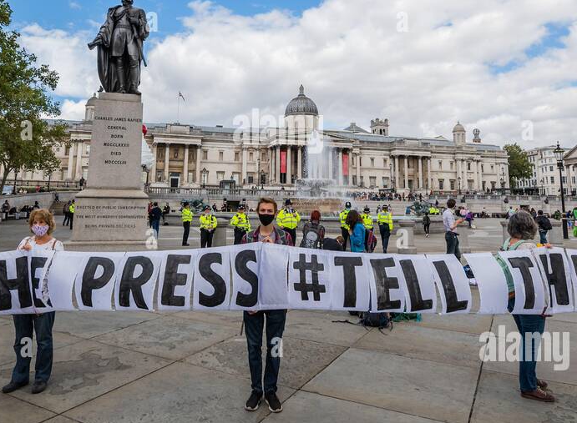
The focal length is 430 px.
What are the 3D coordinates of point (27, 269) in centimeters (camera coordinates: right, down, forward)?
(-287, 61, 472)

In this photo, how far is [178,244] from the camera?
18.1 metres

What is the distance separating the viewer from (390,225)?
693 inches

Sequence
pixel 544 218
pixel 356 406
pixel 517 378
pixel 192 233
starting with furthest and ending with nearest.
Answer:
pixel 192 233, pixel 544 218, pixel 517 378, pixel 356 406

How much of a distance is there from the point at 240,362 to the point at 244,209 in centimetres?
1087

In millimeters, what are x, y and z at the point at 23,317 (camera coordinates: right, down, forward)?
(-2917, 1130, 4781)

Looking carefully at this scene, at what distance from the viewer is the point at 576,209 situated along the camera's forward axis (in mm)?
38066

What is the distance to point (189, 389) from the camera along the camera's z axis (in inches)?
187

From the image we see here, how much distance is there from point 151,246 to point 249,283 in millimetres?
9644

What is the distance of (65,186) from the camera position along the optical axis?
75828 millimetres

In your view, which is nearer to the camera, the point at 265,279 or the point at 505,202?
the point at 265,279

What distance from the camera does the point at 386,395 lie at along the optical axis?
15.7ft

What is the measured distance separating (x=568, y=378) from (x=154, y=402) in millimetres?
4750

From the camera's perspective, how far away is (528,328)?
196 inches

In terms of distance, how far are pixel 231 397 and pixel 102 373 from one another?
1.67m

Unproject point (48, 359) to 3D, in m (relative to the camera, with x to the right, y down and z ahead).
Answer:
(-2.57, 1.54, 4.69)

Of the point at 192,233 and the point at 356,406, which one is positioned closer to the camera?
the point at 356,406

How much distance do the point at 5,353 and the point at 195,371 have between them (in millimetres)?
2639

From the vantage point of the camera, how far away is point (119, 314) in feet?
26.4

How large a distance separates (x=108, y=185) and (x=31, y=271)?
31.9 ft

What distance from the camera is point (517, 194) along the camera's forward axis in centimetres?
8104

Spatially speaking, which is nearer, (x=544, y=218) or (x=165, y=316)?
(x=165, y=316)

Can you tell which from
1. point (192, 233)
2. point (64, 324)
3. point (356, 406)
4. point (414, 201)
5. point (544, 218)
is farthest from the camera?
point (414, 201)
